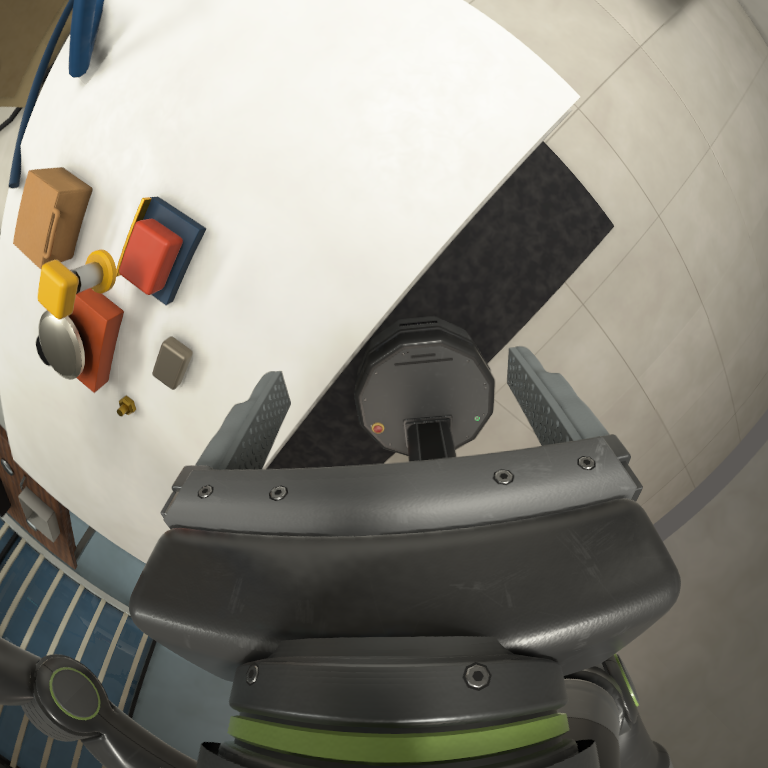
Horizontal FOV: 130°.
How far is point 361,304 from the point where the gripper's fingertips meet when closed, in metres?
0.373

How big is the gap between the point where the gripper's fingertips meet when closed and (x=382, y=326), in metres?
1.188

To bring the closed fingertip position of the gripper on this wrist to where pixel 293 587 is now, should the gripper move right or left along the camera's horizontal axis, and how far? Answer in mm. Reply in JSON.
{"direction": "left", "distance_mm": 21}

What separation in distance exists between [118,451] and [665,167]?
2286 mm

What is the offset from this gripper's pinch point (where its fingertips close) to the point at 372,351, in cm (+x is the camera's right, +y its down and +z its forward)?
(-4.7, -11.2, 103.8)

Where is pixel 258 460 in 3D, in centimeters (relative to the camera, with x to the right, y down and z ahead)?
(-5.0, 3.0, 12.5)

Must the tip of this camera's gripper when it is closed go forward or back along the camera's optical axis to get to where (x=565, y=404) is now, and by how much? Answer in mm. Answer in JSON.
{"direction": "back", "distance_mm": 57}

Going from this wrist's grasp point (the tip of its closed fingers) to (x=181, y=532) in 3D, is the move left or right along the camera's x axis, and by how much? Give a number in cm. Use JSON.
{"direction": "left", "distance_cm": 5.1}

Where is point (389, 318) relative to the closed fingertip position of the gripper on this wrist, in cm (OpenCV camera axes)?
(1.6, -25.4, 115.0)

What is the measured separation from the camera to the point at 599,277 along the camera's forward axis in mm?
1202

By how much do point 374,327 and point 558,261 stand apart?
3.284 ft

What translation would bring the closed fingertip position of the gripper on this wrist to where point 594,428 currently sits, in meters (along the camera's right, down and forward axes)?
(0.062, 0.018, -0.070)

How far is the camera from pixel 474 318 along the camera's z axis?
4.279 feet

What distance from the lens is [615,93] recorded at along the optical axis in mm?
783

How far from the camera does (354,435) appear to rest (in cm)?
160.3

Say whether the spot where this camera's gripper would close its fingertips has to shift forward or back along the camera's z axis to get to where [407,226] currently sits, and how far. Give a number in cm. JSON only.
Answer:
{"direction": "forward", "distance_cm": 29.0}

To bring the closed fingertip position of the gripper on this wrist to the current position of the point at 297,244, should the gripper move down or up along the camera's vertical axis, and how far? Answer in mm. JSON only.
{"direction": "up", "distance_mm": 206}

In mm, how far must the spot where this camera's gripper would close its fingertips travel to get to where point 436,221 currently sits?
374

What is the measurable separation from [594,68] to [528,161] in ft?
1.981

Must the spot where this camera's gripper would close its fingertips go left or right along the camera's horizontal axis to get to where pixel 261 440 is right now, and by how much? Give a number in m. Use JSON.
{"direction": "left", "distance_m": 0.056}
